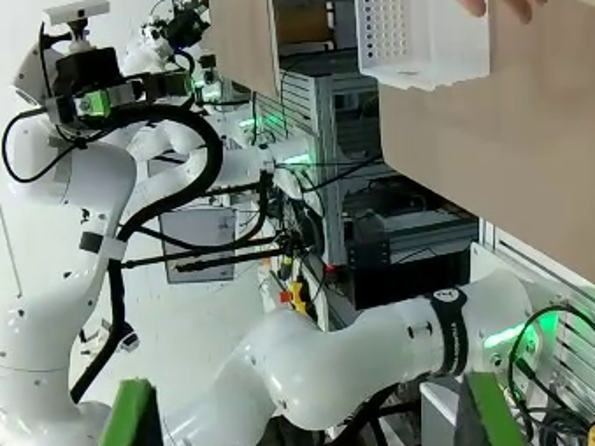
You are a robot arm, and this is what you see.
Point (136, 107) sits 65.5 cm from the camera.
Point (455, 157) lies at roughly 75.9 cm from the camera.
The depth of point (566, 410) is 77.5 cm.
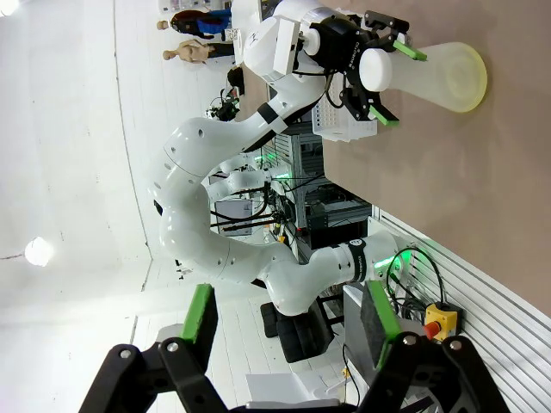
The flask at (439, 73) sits 31.8 cm from the camera.
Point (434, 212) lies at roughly 50.3 cm from the camera.
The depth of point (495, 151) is 34.7 cm.
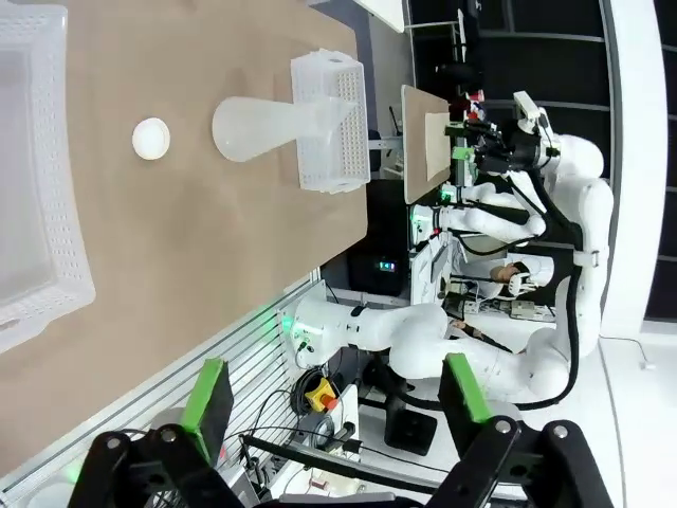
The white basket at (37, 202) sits 30.5 cm from the camera.
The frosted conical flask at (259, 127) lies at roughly 50.8 cm from the camera.
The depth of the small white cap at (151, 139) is 42.9 cm.
